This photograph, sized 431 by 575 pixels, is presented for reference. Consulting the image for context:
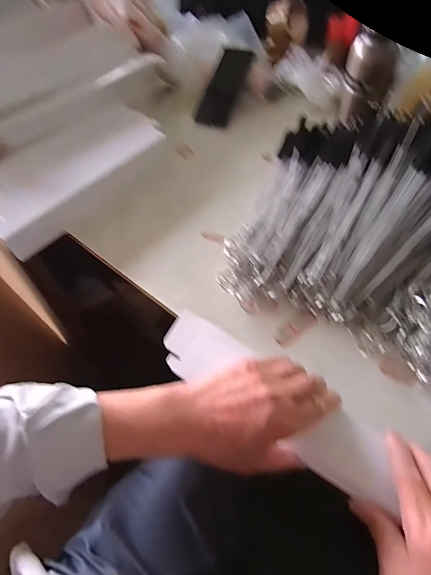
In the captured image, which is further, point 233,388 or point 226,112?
point 226,112

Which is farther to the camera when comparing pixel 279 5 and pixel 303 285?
pixel 279 5

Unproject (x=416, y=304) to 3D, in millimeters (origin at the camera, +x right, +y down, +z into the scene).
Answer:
(233, 20, 410)

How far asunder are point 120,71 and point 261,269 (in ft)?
1.617

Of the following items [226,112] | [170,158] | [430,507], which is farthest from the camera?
[226,112]

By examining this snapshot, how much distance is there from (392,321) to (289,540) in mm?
312

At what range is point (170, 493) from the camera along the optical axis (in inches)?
18.06

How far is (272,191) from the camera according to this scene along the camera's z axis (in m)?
0.529

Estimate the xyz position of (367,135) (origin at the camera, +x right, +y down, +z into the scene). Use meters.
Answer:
(0.214, -0.213, 0.495)

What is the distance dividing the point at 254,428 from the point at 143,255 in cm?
33.7

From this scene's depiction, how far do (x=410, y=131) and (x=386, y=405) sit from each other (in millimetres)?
350

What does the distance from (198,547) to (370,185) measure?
0.496 meters

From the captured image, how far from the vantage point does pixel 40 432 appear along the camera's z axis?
0.271 metres

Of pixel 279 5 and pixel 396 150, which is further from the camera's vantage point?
pixel 279 5

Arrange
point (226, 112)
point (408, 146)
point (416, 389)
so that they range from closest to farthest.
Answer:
point (416, 389) → point (408, 146) → point (226, 112)

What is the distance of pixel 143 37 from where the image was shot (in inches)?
27.23

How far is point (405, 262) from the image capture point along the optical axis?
428mm

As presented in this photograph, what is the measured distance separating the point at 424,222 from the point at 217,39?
54.1 cm

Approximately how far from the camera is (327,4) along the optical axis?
31.82 inches

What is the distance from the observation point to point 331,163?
50.2 cm

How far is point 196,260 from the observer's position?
51.6cm

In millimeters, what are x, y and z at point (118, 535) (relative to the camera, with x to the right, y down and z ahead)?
(-113, 291, 414)

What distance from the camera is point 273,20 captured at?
2.406 ft
